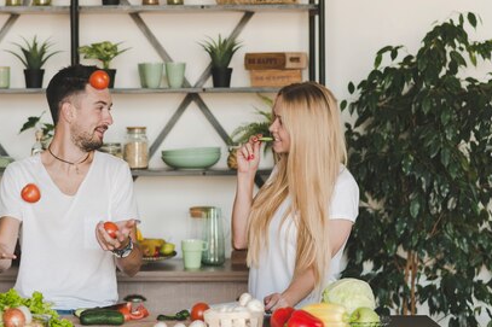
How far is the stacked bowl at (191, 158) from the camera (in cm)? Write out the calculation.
Edge pixels: (161, 159), (221, 156)
Real span ≈ 27.1 cm
Span in the image = √((221 − 161)² + (159 − 156)²) = 60 px
Focal length ≈ 1020 px
Depth = focal length × real span ÷ span in the image = 1020 × 27.1 ÷ 60 = 460.7 cm
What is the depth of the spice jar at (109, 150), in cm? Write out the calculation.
Edge pixels: (99, 148), (122, 156)
Real span ≈ 10.9 cm
Span in the image = √((122 − 99)² + (156 − 148)²) = 24 px
Depth = focal length × real span ÷ span in the image = 1020 × 10.9 ÷ 24 = 463.2 cm
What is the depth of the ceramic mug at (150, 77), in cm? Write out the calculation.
Edge pixels: (150, 62), (150, 88)
Real span ≈ 12.1 cm
Span in the image = 88 − 62 = 26 px
Depth = focal length × real span ÷ span in the image = 1020 × 12.1 ÷ 26 = 474.7 cm
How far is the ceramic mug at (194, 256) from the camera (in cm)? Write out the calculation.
Edge pixels: (192, 238), (192, 270)
Real span ≈ 13.9 cm
Span in the image = 270 − 238 = 32 px
Depth = focal length × real span ÷ span in the image = 1020 × 13.9 ÷ 32 = 443.1 cm
